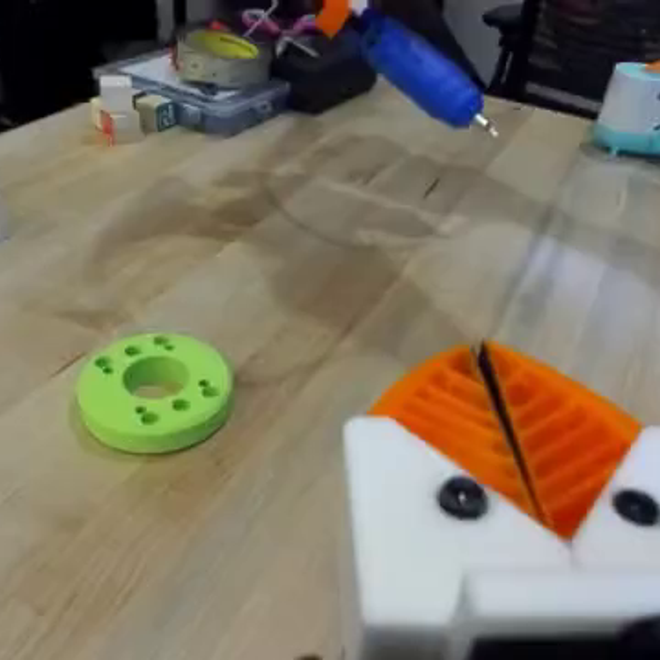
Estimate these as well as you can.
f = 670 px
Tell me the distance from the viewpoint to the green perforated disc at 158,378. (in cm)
40.5
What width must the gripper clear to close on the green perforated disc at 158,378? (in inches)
3.4
